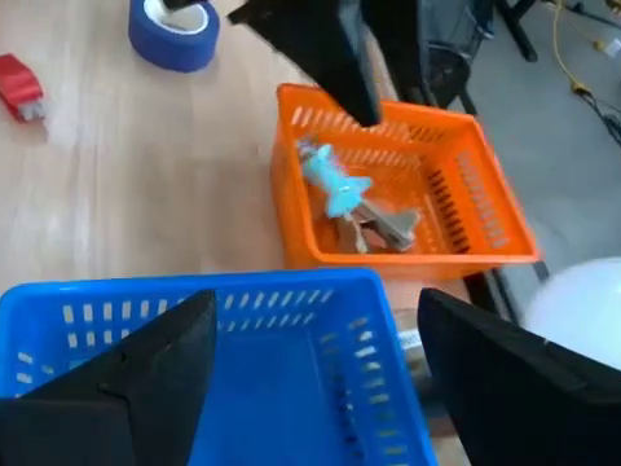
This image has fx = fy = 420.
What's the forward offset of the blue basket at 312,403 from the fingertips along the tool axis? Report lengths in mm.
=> 72 millimetres
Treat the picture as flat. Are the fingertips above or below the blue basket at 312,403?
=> Above
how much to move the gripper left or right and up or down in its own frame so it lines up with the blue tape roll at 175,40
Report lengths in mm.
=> Left: 84 millimetres, then up: 79 millimetres
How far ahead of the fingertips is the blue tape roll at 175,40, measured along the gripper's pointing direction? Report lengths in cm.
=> 21.0 centimetres
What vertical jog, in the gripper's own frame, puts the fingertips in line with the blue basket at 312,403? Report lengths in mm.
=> Down: 99 millimetres
